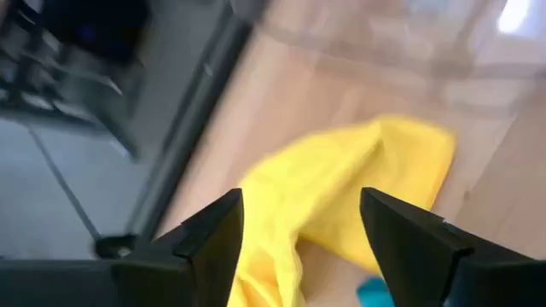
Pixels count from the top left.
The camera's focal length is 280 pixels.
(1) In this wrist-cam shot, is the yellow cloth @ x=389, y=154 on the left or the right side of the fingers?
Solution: Right!
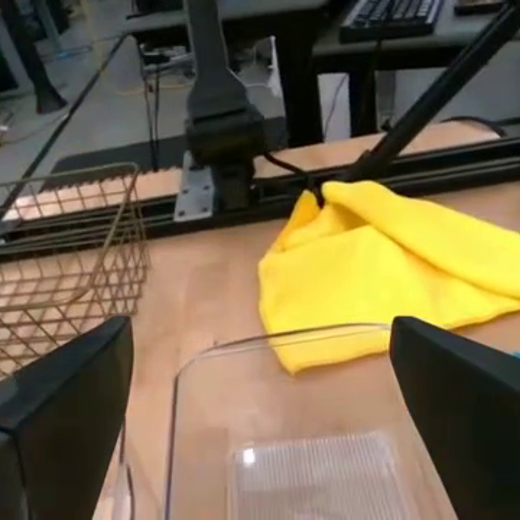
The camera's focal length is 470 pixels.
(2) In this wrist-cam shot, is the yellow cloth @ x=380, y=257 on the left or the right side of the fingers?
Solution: Right!
